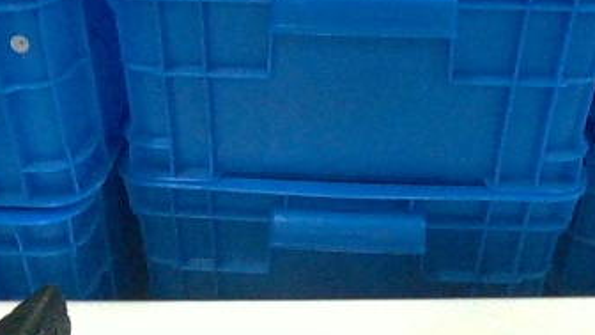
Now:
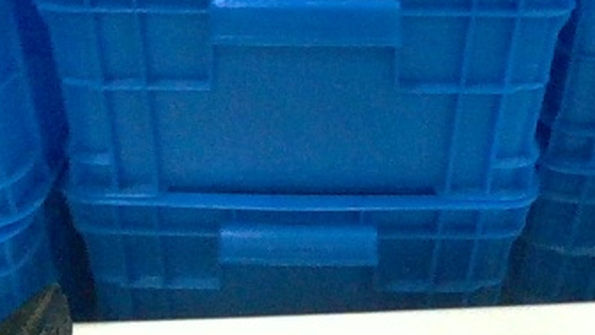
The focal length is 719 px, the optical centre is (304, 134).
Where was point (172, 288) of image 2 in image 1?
[222, 270]
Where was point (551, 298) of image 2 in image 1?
[594, 293]
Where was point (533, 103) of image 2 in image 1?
[584, 98]
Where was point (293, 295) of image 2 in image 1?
[340, 281]
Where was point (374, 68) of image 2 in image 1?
[429, 59]
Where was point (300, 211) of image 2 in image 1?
[350, 199]
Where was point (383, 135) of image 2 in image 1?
[435, 126]
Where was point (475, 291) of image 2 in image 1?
[519, 283]
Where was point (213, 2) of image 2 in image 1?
out of view
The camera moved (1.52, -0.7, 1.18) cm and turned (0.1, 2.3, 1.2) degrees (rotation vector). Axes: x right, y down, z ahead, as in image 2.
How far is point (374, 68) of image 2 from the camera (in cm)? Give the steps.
In image 1: (429, 59)
Lens distortion: small
With the camera's turn undone = (429, 59) rotated by (-0.1, -2.3, -1.2) degrees = (398, 58)
Disparity in x = 398 - 374 = 24 px
Pixels from centre = 398 - 304 = 94 px
Depth = (focal length * move right - pixels from centre * move ahead) / disparity = (719 * 1.52 - 94 * 1.18) / 24 = (1092.88 - 110.92) / 24 = 981.96 / 24 = 40.9 cm
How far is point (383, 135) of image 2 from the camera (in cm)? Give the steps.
In image 1: (435, 126)
Lens distortion: small
With the camera's turn undone = (435, 126) rotated by (-0.1, -2.3, -1.2) degrees = (405, 125)
Disparity in x = 405 - 383 = 22 px
Pixels from centre = 405 - 304 = 101 px
Depth = (focal length * move right - pixels from centre * move ahead) / disparity = (719 * 1.52 - 101 * 1.18) / 22 = (1092.88 - 119.18) / 22 = 973.7 / 22 = 44.3 cm
